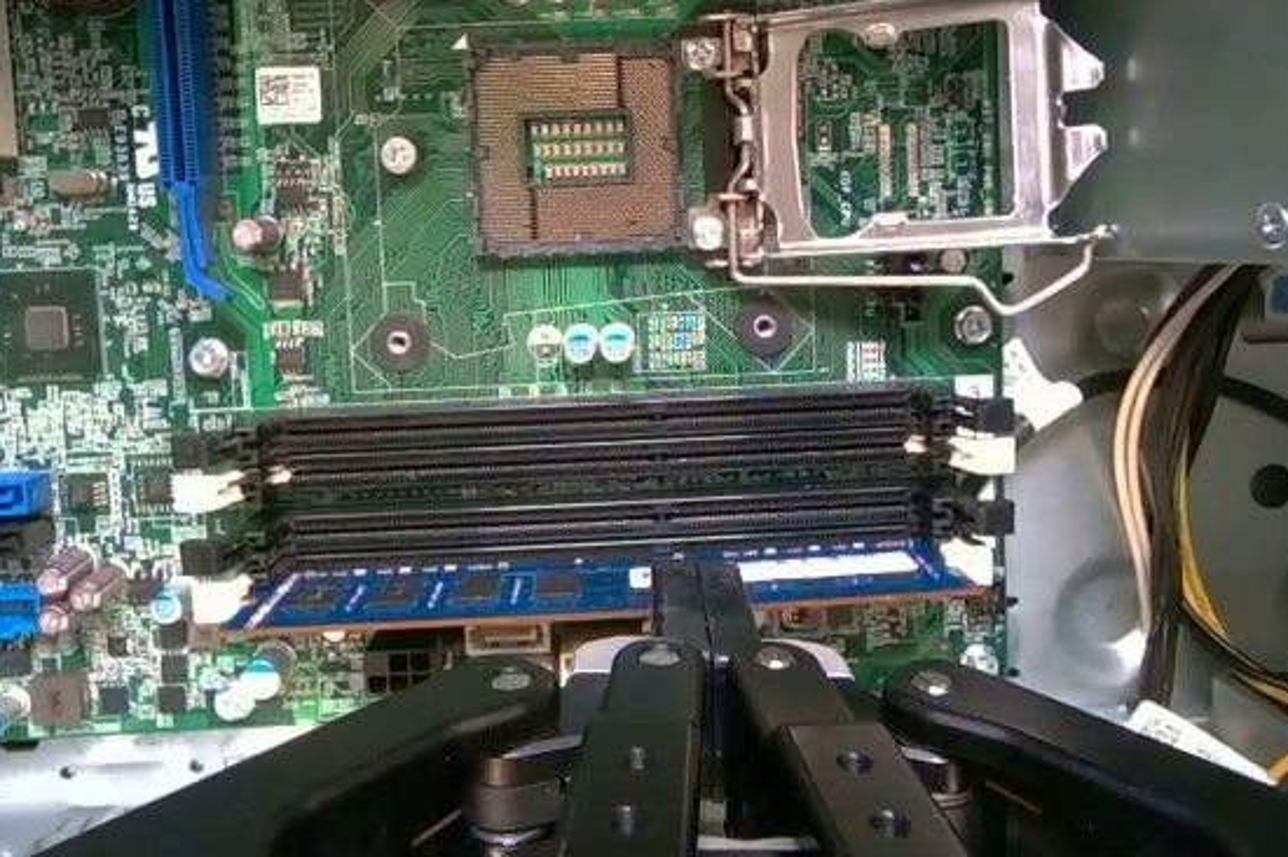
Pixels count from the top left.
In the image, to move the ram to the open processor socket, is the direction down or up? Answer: up
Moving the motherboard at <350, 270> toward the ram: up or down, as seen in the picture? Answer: down
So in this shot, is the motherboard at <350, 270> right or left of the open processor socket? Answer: left
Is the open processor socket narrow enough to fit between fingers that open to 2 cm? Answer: no
